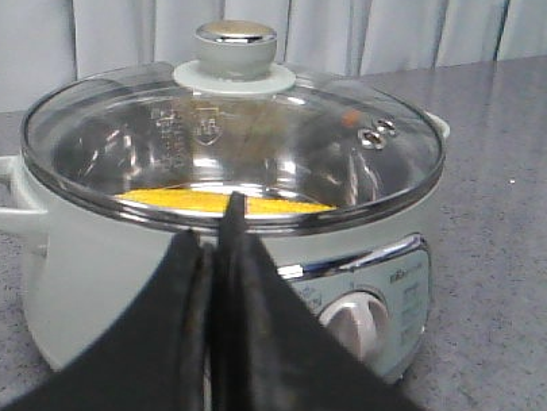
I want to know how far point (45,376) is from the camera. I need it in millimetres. 392 millimetres, roughly.
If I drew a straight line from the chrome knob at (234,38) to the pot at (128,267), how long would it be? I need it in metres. Approximately 0.14 metres.
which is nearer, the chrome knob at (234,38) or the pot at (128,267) The pot.
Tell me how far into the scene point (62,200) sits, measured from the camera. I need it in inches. The camera is 12 inches from point (62,200).
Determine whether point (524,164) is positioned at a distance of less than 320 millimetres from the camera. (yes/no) No
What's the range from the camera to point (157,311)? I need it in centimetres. Looks like 9 centimetres.
